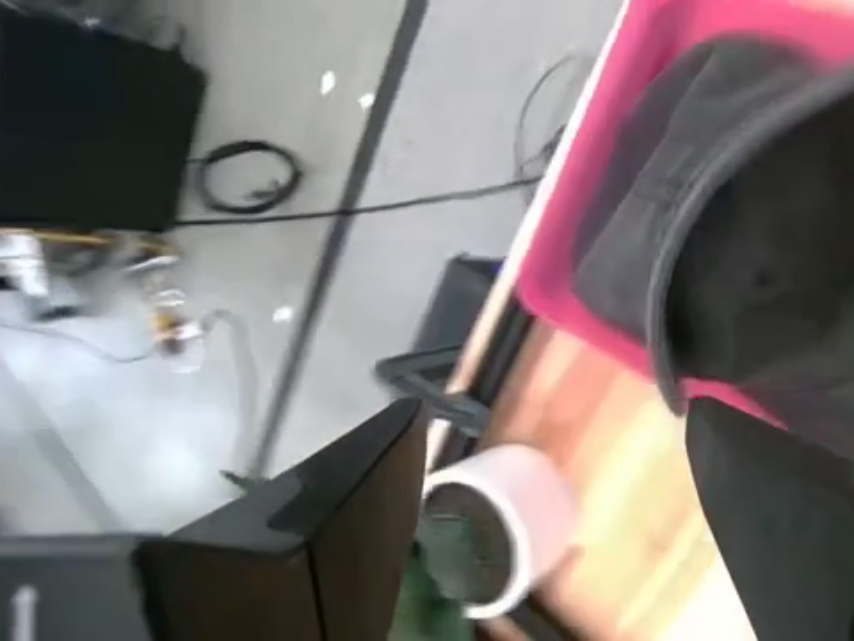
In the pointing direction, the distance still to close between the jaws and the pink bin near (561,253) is 24 cm.
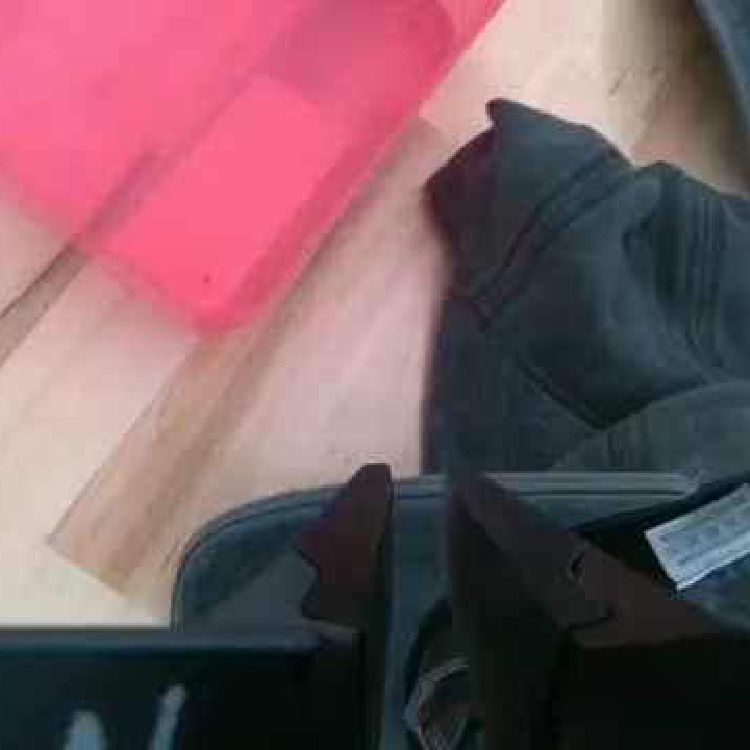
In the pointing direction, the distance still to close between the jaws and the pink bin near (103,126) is 15 cm.
